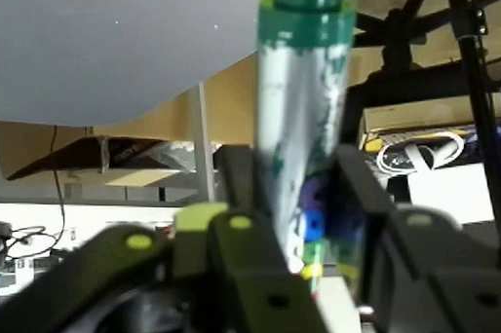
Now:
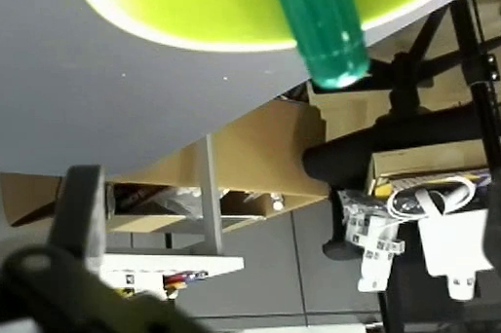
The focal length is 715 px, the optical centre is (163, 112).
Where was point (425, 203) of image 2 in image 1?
[414, 158]
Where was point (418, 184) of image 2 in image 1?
[408, 139]
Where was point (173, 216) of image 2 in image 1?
[166, 171]
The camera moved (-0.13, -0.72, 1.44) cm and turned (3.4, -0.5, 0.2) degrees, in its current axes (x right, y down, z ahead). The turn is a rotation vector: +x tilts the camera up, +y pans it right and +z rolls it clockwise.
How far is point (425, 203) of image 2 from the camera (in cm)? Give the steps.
Same point in image 1: (414, 158)
Lens distortion: small
Without the rotation = (414, 158) rotated by (-3.4, 0.5, -0.2) degrees = (423, 200)
Disparity in y = 200 - 203 = -3 px, too small to triangulate
Estimated depth ≈ 213.9 cm
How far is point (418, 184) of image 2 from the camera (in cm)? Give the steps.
Same point in image 1: (408, 139)
Lens distortion: small
Without the rotation = (408, 139) rotated by (-3.4, 0.5, -0.2) degrees = (416, 181)
Disparity in y = 181 - 184 = -3 px, too small to triangulate
Estimated depth ≈ 214.0 cm
